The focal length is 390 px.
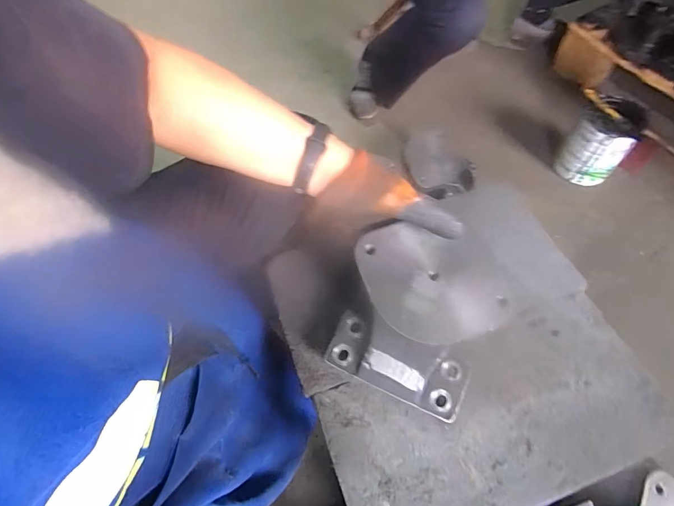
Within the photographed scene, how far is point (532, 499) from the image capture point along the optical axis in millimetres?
374

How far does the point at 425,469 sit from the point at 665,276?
0.744m

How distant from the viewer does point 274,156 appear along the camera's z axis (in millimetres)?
364

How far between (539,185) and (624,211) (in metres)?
0.190

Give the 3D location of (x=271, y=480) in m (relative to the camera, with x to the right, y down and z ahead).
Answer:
(-0.089, 0.312, 0.525)

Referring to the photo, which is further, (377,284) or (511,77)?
(511,77)

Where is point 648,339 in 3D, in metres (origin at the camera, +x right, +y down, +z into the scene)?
(0.616, 0.172, 0.763)

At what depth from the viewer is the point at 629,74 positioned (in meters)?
0.971

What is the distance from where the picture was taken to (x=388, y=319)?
0.397 metres

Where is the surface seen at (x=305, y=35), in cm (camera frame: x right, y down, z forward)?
(-11.0, -76.2, 137.0)

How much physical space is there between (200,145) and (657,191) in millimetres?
1038

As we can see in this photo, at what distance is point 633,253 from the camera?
837 mm

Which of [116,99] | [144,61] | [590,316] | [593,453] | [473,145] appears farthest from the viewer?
[473,145]

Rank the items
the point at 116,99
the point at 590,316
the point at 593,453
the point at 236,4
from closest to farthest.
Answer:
the point at 116,99, the point at 593,453, the point at 590,316, the point at 236,4

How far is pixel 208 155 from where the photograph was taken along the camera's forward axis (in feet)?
1.214

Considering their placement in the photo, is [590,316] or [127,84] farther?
[590,316]

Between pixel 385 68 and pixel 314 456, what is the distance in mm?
870

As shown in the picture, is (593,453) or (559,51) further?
(559,51)

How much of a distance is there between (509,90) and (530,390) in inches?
35.90

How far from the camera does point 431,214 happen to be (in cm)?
37.5

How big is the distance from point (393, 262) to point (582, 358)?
9.54 inches

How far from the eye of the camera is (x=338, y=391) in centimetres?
42.6

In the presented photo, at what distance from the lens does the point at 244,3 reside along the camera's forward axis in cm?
161.2
